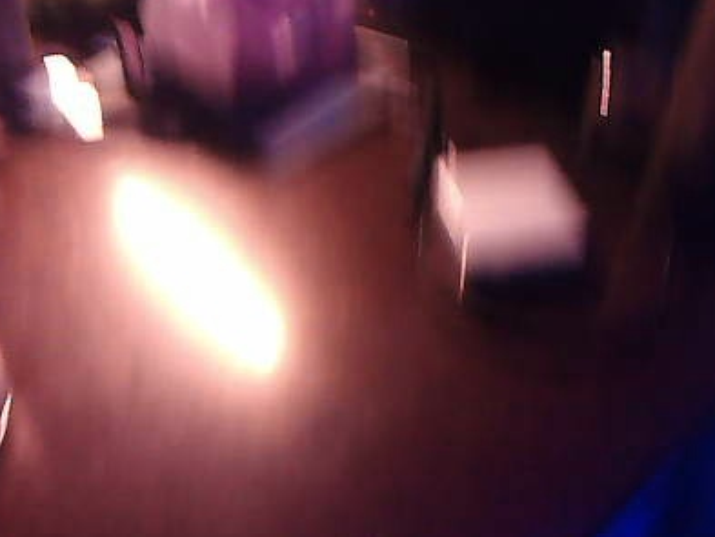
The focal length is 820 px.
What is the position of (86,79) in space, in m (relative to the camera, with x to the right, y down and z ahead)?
(-0.203, -0.143, 0.642)

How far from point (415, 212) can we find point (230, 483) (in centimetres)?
23.1

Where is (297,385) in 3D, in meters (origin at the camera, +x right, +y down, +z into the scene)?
(-0.030, 0.059, 0.426)

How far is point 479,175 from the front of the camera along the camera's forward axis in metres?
0.532

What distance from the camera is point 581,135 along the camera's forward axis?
2.006ft

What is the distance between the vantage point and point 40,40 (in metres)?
0.669

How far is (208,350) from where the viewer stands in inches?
17.45

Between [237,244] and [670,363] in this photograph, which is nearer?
[670,363]

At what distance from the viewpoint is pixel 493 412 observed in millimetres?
417

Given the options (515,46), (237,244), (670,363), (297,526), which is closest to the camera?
(297,526)

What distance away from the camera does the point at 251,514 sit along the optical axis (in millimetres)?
370

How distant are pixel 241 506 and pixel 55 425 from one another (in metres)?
0.100

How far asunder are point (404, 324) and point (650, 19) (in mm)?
330

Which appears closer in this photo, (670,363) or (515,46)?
(670,363)

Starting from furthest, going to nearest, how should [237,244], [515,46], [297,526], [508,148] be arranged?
[515,46], [508,148], [237,244], [297,526]

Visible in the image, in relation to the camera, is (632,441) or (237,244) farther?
(237,244)

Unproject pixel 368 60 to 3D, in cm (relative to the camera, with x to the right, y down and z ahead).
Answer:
(0.9, -17.2, 68.3)

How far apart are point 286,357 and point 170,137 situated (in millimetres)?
224

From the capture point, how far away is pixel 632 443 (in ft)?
1.334

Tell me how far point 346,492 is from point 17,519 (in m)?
0.137

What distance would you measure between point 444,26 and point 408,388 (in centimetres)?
43.2

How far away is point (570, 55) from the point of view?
2.204 ft

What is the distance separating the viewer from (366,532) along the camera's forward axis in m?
0.365
